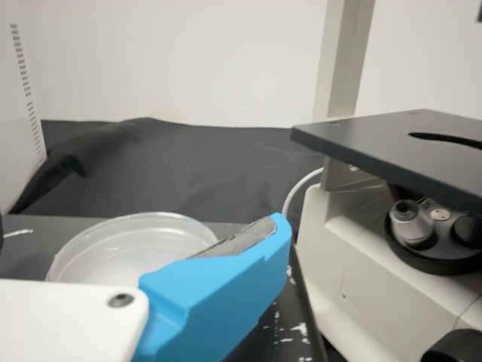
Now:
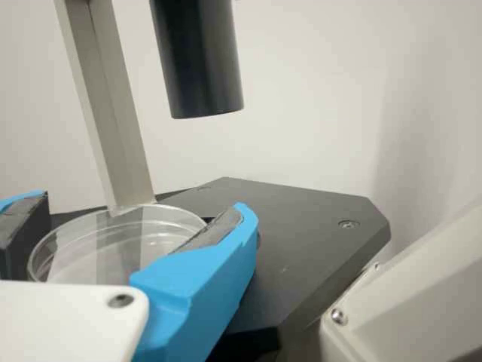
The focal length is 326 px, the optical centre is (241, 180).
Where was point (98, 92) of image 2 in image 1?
[347, 17]
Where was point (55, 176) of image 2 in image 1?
[185, 107]
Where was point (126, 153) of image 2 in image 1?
[346, 81]
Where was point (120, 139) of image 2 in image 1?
[346, 67]
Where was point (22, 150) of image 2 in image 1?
[164, 77]
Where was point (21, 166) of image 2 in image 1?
[160, 92]
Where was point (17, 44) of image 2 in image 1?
out of view
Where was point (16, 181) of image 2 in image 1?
[153, 104]
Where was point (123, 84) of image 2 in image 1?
[367, 14]
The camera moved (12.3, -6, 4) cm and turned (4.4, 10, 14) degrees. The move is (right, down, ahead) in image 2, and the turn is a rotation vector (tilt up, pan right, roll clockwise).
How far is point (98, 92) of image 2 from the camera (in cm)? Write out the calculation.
In image 1: (347, 17)
Lens distortion: small
With the camera's turn undone = (347, 17) rotated by (-4.4, -10, -14) degrees = (249, 39)
Shift in x = 249 - 98 = 151 px
Pixels from centre = 249 - 241 = 8 px
Depth = (focal length · move right - pixels from centre · move ahead) / shift = (326 · 12.3 - 8 · 4) / 151 = (4009.8 - 32) / 151 = 3977.8 / 151 = 26.3 cm
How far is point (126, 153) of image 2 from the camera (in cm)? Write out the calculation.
In image 1: (346, 81)
Lens distortion: small
With the camera's turn undone = (346, 81) rotated by (-4.4, -10, -14) degrees = (263, 96)
Shift in x = 263 - 126 = 137 px
Pixels from centre = 263 - 241 = 22 px
Depth = (focal length · move right - pixels from centre · move ahead) / shift = (326 · 12.3 - 22 · 4) / 137 = (4009.8 - 88) / 137 = 3921.8 / 137 = 28.6 cm
